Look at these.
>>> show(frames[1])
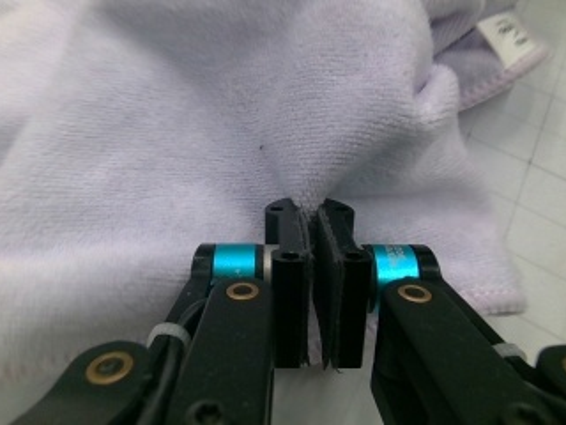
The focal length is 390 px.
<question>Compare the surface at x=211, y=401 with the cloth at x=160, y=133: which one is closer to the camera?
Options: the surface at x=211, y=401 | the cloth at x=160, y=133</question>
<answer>the surface at x=211, y=401</answer>
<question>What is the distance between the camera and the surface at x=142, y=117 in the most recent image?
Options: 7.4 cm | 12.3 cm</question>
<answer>12.3 cm</answer>
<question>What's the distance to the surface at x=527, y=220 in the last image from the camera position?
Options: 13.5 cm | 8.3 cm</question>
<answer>13.5 cm</answer>
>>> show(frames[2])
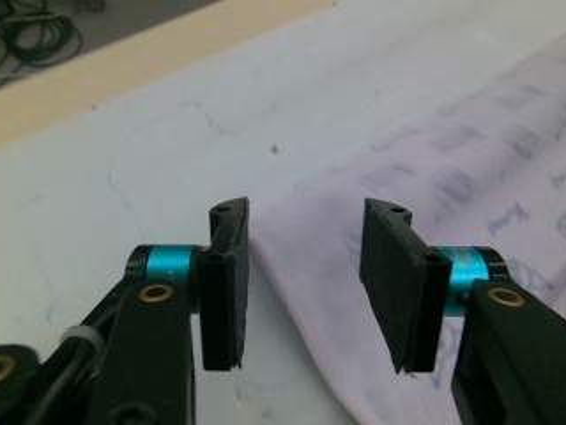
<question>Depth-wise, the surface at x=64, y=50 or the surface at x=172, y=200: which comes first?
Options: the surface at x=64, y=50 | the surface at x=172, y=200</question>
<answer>the surface at x=172, y=200</answer>
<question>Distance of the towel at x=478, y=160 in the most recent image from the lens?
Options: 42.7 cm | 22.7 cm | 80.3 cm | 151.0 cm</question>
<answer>22.7 cm</answer>
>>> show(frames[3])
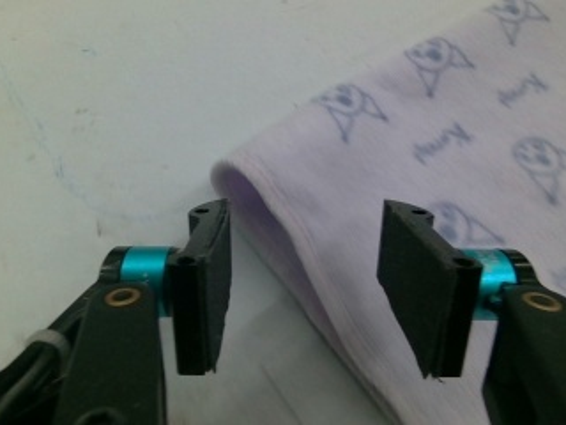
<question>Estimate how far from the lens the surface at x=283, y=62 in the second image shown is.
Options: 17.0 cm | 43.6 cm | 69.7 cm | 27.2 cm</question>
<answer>27.2 cm</answer>
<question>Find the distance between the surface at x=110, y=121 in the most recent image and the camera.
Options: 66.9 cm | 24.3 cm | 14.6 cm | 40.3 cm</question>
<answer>14.6 cm</answer>
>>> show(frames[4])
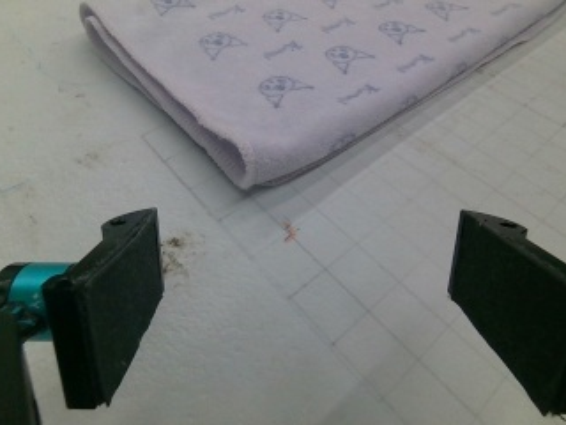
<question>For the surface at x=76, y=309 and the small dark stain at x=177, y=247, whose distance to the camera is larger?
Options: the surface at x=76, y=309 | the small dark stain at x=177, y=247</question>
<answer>the small dark stain at x=177, y=247</answer>
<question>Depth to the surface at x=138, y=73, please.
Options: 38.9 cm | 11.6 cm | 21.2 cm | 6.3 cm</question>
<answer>21.2 cm</answer>
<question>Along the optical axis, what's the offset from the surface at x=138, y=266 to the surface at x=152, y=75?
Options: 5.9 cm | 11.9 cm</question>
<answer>11.9 cm</answer>
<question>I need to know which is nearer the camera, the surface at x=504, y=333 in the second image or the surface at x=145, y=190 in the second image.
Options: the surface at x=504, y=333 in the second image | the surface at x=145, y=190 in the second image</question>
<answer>the surface at x=504, y=333 in the second image</answer>
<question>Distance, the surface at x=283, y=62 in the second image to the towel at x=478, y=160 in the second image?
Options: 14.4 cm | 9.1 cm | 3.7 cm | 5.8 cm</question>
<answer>14.4 cm</answer>
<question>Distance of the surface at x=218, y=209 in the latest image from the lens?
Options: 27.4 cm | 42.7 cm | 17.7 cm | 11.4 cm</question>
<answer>17.7 cm</answer>
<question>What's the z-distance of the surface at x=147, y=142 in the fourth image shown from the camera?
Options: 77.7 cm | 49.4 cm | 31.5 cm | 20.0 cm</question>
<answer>20.0 cm</answer>
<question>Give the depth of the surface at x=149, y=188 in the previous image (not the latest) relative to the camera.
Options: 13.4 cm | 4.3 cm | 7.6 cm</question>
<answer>13.4 cm</answer>
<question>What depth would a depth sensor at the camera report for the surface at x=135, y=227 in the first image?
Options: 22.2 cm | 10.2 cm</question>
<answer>10.2 cm</answer>
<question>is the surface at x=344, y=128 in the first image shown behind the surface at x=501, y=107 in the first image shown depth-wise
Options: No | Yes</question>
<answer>No</answer>
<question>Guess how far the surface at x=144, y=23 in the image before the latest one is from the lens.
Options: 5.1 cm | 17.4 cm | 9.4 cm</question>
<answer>17.4 cm</answer>
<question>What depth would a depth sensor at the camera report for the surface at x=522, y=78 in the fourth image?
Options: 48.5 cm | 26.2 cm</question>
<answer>26.2 cm</answer>
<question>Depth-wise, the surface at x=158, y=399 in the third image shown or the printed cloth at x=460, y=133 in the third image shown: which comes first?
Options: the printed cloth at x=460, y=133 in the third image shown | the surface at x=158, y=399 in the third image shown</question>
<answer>the surface at x=158, y=399 in the third image shown</answer>
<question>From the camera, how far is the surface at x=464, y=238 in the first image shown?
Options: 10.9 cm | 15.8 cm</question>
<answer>10.9 cm</answer>
